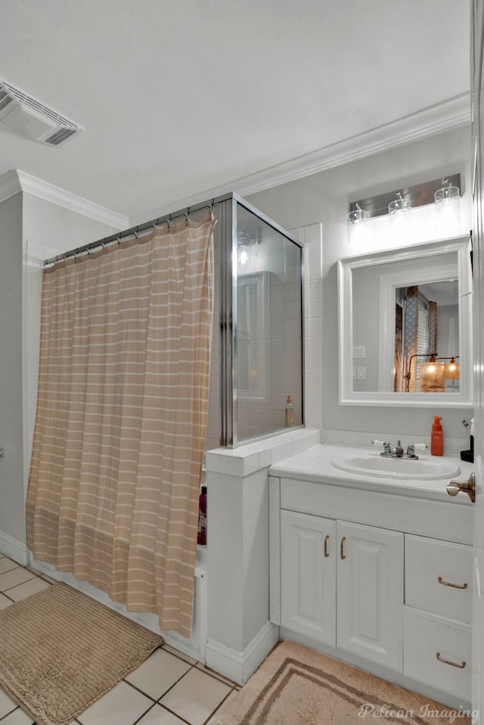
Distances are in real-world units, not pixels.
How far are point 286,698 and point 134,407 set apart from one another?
1.37 metres

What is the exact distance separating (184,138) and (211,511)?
195 centimetres

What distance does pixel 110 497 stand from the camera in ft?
6.78

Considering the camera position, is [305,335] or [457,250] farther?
[305,335]

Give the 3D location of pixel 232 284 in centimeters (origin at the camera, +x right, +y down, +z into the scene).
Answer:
(-4, -35, 175)

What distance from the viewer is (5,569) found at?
254 cm

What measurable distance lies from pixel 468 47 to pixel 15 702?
3177 mm

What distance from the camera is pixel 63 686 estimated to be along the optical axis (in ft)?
5.28

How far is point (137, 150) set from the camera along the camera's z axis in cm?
229

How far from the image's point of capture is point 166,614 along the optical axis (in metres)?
1.75

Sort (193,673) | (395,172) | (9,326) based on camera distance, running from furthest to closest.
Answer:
1. (9,326)
2. (395,172)
3. (193,673)

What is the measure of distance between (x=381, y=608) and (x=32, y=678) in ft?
4.83

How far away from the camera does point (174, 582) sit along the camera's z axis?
68.2 inches

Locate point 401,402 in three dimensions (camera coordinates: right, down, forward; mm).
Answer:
(843, 213, 2078)

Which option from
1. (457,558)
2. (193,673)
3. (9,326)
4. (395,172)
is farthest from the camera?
(9,326)

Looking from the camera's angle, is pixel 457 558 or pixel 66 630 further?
pixel 66 630

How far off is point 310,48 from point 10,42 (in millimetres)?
1178

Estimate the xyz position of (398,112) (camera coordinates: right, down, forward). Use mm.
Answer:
(778, -1246, 1966)

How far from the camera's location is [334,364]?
232 centimetres

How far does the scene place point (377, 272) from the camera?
216 cm

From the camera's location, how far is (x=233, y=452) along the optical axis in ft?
5.52

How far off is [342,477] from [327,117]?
1.75 metres
